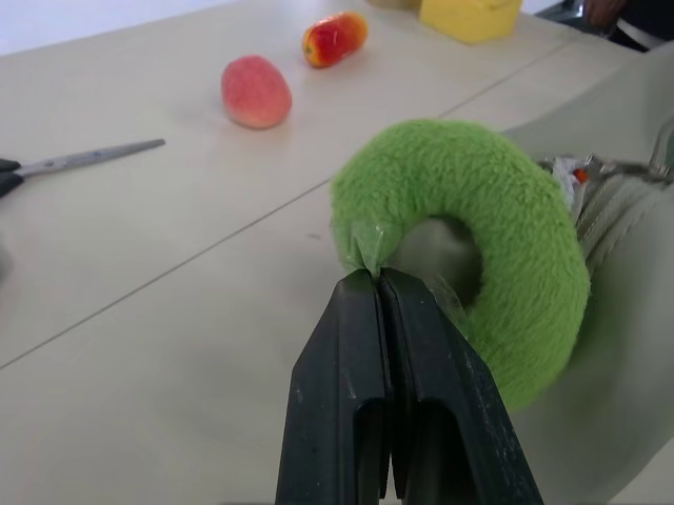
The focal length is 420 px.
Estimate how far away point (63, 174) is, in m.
0.324
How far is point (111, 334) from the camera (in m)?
0.235
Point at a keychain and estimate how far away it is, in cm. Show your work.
Pixel: (496, 222)
Opposite edges: (361, 149), (578, 333)
Apparent size = sqrt((578 - 361)^2 + (333 - 149)^2) = 285 px
Actual size ≈ 6.5 cm
Depth = focal length * actual size / apparent size = 420 * 6.5 / 285 = 9.6 cm
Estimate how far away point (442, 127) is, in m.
0.096
